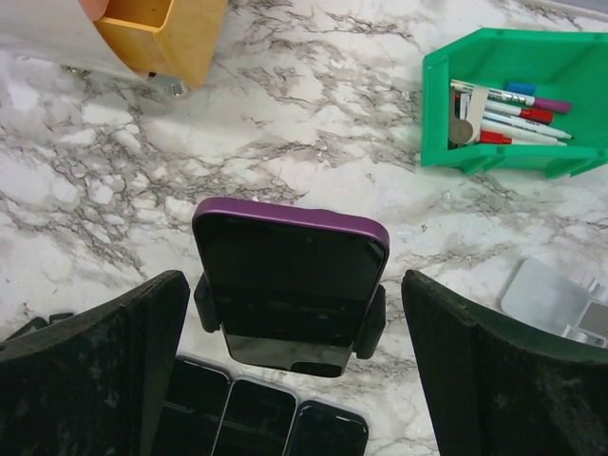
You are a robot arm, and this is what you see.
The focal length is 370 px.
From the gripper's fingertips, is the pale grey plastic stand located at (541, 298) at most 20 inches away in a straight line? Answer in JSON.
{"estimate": true}

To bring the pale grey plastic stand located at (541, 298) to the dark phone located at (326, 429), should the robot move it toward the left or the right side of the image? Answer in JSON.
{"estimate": "left"}

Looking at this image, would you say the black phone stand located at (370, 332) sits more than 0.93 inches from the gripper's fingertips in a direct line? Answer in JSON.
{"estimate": true}

